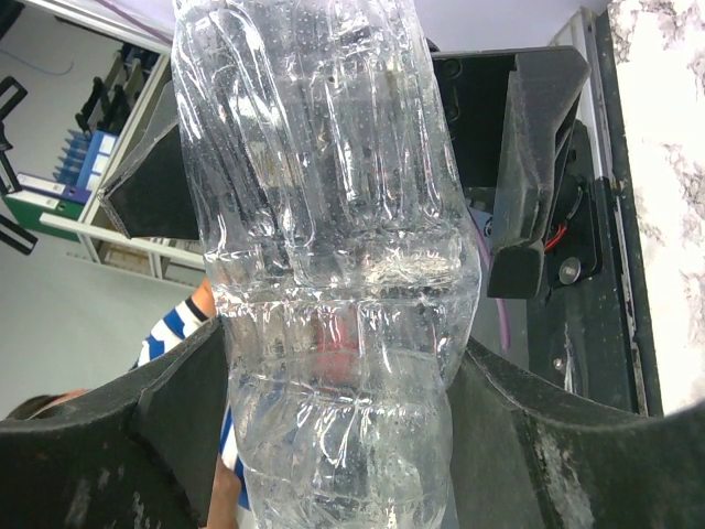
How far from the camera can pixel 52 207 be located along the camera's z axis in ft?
6.590

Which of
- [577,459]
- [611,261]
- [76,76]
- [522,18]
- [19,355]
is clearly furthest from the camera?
[76,76]

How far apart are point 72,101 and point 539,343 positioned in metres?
2.696

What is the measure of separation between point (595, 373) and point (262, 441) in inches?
15.27

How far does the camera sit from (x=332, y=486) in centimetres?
11.8

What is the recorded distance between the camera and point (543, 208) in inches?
3.31

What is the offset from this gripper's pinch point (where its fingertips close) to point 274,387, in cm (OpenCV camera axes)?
(-1.7, 1.4, -2.9)

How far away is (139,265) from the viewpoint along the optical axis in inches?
87.74

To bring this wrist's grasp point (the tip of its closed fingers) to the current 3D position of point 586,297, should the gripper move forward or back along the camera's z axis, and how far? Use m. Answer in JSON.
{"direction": "forward", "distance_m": 0.296}

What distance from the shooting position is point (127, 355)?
214.0 cm

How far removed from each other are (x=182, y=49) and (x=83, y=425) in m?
0.100

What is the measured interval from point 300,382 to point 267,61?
87 mm

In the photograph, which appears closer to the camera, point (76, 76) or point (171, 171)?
point (171, 171)

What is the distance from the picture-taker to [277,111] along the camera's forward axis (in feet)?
0.371

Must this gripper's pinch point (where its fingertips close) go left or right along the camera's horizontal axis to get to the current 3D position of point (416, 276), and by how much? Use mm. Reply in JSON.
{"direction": "right", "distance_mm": 22}

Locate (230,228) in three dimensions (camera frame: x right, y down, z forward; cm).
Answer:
(-3.4, -1.1, 11.8)

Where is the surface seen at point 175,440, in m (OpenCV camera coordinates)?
(-0.037, 0.036, 0.089)

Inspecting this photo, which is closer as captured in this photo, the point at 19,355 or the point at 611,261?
the point at 611,261

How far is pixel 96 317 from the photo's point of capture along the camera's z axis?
216.6cm

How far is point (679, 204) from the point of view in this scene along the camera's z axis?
0.375 metres

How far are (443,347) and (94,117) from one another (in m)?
2.677

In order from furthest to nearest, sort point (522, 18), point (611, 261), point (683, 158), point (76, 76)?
point (76, 76)
point (522, 18)
point (611, 261)
point (683, 158)

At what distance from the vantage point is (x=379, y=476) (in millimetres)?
118

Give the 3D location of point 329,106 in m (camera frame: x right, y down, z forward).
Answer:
(-0.007, -0.042, 0.113)

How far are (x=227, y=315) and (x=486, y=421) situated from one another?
0.237 ft

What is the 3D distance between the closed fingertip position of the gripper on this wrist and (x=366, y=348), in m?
0.036

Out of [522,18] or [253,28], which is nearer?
[253,28]
